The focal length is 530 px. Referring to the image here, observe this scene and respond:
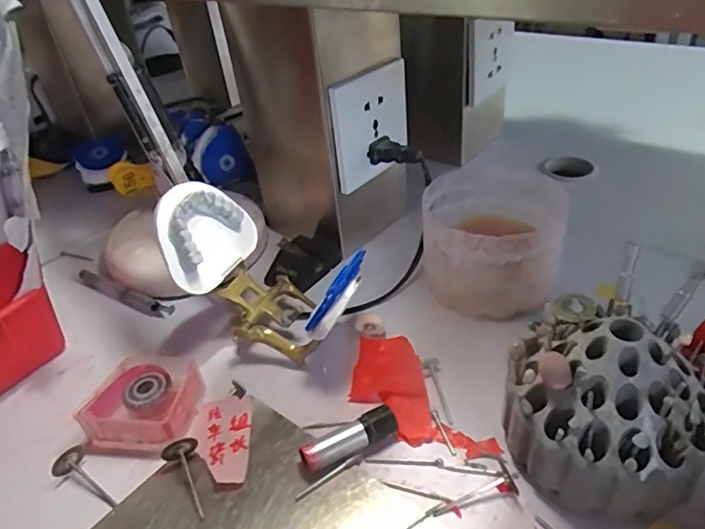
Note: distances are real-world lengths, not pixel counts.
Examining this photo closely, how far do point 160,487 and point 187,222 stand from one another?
0.537 feet

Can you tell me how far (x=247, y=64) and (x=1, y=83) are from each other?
0.649ft

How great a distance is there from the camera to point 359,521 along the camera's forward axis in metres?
0.28

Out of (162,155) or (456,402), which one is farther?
(162,155)

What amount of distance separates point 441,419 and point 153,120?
31.9 cm

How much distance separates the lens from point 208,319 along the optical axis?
1.355 feet

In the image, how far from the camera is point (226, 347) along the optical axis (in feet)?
1.28

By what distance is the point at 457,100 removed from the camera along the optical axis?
0.53 meters

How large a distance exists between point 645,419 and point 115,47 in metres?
0.40

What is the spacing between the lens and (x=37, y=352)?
0.38 m

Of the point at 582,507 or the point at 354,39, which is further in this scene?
the point at 354,39

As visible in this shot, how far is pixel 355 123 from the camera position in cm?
40.8

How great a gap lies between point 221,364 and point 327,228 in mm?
152

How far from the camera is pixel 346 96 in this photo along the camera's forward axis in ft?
1.28

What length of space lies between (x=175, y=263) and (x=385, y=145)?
0.19m

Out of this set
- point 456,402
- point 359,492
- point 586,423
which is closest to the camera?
point 586,423

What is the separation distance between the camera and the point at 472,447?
30.9 cm

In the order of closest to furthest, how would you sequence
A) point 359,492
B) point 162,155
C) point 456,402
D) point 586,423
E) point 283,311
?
point 586,423 < point 359,492 < point 456,402 < point 283,311 < point 162,155

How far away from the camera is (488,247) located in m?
0.35

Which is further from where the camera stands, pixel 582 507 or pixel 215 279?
pixel 215 279

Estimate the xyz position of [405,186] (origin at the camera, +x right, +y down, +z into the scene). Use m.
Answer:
(0.052, -0.076, 0.515)

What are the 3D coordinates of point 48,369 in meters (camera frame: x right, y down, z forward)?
(-0.220, 0.076, 0.382)

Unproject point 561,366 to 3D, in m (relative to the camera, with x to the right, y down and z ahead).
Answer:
(0.101, 0.049, 0.255)
